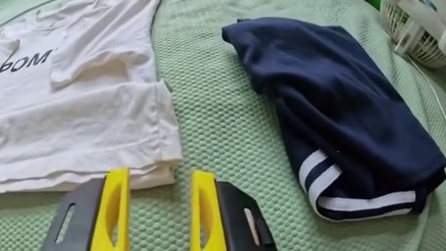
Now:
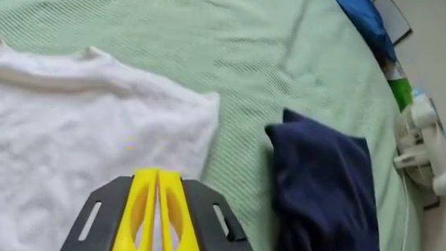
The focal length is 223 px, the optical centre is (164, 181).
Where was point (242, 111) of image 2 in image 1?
[199, 36]
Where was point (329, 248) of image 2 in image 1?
[340, 108]
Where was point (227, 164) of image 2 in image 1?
[194, 73]
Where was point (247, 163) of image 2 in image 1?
[213, 66]
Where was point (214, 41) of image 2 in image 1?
[164, 7]
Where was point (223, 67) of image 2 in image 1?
[176, 18]
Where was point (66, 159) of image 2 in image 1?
[52, 114]
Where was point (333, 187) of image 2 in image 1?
[314, 56]
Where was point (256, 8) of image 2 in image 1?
out of view
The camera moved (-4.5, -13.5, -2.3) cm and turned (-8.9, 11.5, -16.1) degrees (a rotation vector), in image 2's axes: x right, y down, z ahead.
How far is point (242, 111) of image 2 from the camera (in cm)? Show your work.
Match in image 1: (199, 36)
Lens distortion: too large to triangulate
Depth ≈ 27.3 cm
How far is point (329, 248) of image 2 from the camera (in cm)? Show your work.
Match in image 1: (340, 108)
Lens distortion: too large to triangulate
Depth ≈ 21.8 cm
